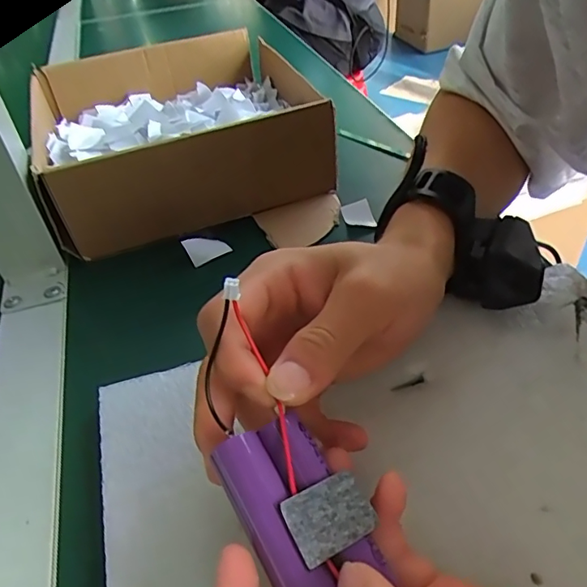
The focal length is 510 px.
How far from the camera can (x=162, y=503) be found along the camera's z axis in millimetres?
218

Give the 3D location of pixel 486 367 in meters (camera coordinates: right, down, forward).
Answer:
(0.098, 0.038, 0.261)

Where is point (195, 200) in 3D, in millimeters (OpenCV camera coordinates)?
(-66, -63, 350)

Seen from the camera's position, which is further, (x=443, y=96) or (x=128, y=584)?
(x=443, y=96)

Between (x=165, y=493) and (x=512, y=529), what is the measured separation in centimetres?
14.2

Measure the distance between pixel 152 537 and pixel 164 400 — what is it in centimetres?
6.6

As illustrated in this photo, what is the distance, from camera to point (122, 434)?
0.242 meters

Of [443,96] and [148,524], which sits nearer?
[148,524]

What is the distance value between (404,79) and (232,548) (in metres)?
2.754

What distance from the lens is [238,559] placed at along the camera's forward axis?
6.16 inches

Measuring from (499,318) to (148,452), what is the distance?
19.5 cm

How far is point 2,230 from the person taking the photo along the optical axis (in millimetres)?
325

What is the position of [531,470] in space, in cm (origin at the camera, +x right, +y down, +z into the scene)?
(10.1, 7.5, 21.8)

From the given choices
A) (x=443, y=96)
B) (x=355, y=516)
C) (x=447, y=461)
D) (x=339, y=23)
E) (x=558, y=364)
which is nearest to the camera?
(x=355, y=516)

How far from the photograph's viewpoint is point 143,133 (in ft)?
1.222

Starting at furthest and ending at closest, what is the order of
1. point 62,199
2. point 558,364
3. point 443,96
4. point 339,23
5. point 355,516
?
point 339,23 > point 443,96 > point 62,199 > point 558,364 > point 355,516

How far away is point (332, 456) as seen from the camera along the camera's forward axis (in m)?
0.187

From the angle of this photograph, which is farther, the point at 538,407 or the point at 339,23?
the point at 339,23

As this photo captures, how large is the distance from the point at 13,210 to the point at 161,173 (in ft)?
0.308

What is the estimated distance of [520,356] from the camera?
264mm

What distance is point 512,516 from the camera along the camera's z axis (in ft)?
0.672

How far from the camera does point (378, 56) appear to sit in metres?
1.455

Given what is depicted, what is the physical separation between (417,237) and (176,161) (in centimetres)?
16.8
